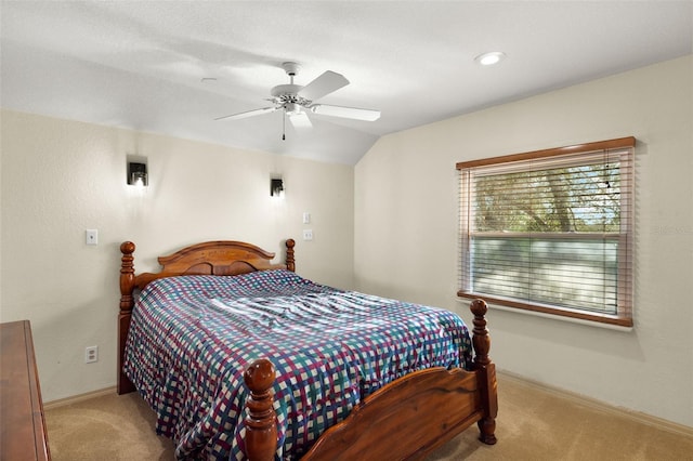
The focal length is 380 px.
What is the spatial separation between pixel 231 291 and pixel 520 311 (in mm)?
2312

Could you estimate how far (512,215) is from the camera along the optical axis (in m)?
3.12

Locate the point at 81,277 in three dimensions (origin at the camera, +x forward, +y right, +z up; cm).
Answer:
(278, -193, -34)

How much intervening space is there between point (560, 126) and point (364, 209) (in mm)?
2160

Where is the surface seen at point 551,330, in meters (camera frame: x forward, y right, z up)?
(2.88, 1.55, -0.76)

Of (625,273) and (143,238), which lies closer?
(625,273)

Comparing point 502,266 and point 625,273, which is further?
point 502,266

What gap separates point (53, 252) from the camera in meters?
2.66

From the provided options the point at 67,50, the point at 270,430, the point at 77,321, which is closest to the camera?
the point at 270,430

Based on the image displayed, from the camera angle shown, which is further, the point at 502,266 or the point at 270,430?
the point at 502,266

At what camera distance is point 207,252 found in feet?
10.9

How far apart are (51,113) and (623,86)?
3903 mm

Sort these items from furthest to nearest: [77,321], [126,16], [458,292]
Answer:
[458,292] > [77,321] > [126,16]

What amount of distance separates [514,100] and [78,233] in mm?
3466

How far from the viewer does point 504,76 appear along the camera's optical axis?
8.48ft

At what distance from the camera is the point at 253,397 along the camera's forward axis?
1.26m

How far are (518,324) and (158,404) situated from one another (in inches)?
103

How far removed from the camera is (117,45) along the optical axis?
6.91 ft

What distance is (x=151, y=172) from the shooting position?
309 centimetres

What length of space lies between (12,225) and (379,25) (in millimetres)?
2645

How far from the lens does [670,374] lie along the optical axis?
2.37 metres

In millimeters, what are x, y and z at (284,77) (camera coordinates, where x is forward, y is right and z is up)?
(2549, -417, 1025)

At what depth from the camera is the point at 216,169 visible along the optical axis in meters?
3.45
